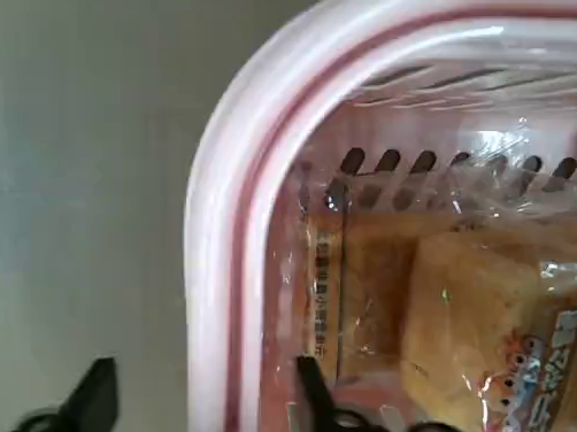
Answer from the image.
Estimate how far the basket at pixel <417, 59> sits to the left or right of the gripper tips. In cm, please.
Right 4.1cm.
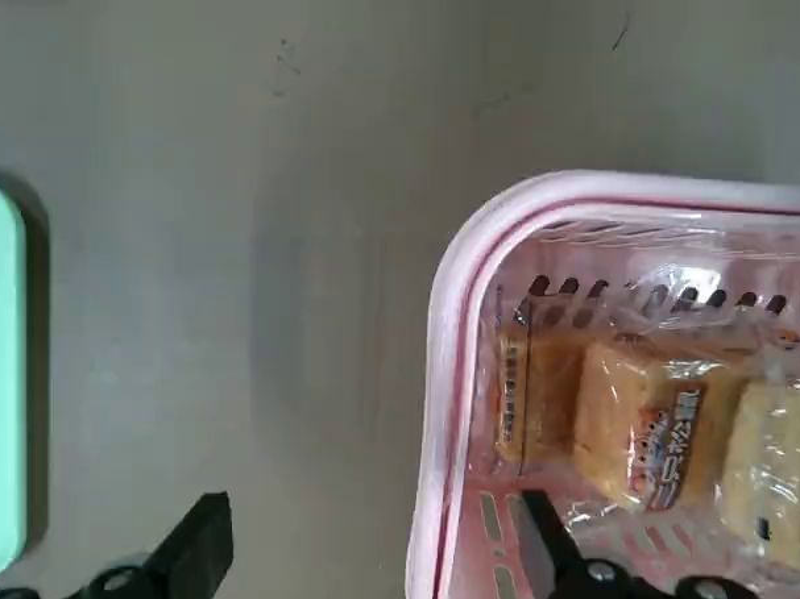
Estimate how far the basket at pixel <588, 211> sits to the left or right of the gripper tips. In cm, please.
Right 6.4cm.
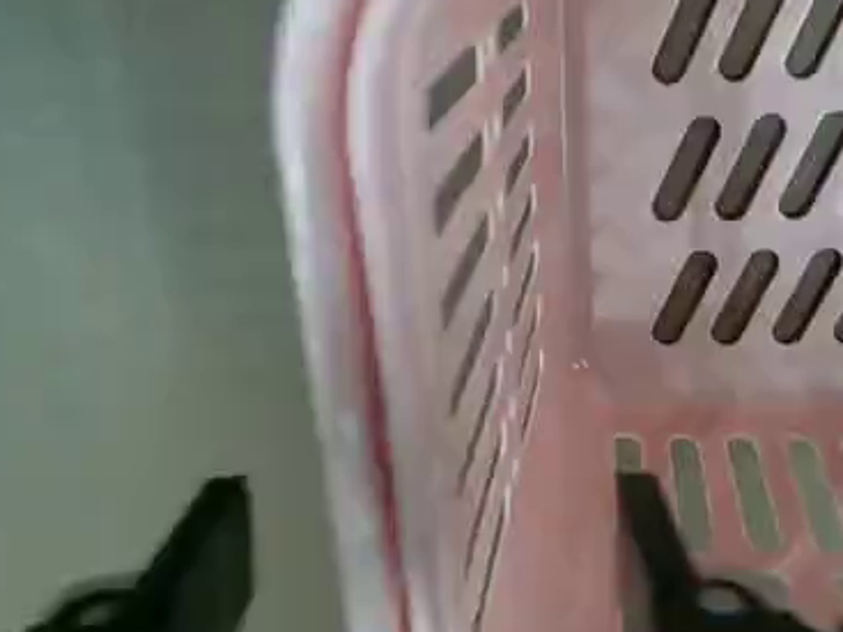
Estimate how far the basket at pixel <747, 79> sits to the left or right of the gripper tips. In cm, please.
Right 8.1cm.
